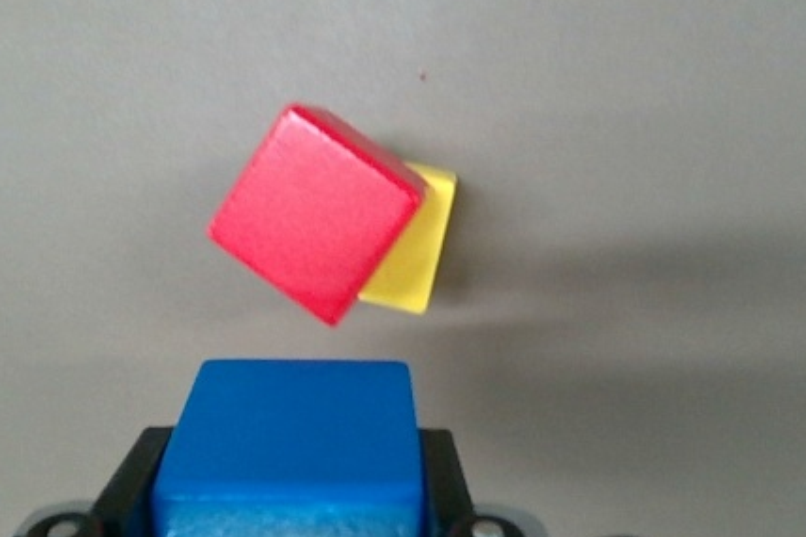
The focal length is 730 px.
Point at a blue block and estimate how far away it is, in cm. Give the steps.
Pixel: (285, 504)
Edges: (155, 506), (422, 506)
Span in the image = 422 − 155 = 267 px
Actual span ≈ 4.6 cm
Depth = focal length × actual span ÷ span in the image = 730 × 4.6 ÷ 267 = 12.6 cm
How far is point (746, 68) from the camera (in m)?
0.28
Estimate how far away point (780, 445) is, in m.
0.29
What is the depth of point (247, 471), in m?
0.13
